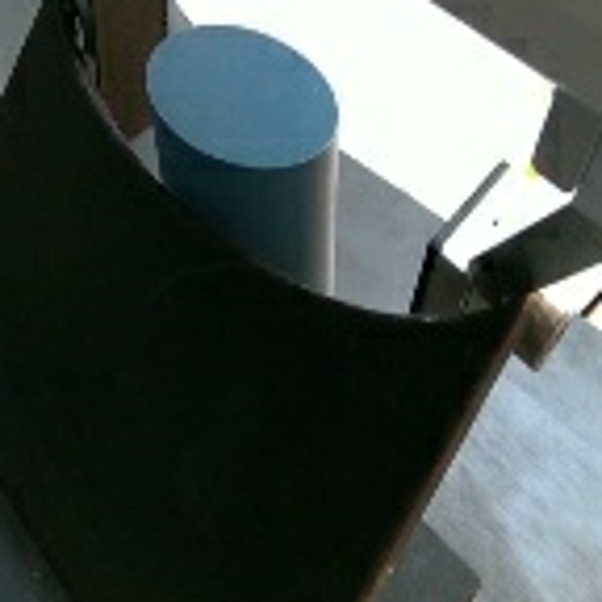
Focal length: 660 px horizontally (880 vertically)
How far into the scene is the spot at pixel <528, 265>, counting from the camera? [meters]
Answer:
That's 0.101 meters.
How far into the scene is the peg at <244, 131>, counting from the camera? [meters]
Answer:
That's 0.120 meters.
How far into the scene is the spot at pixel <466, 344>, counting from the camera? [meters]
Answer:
That's 0.097 meters.
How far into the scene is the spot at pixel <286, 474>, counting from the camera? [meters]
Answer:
That's 0.103 meters.
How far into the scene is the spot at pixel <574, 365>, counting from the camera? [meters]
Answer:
That's 0.409 meters.
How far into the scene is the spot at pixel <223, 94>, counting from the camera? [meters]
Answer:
That's 0.126 meters.
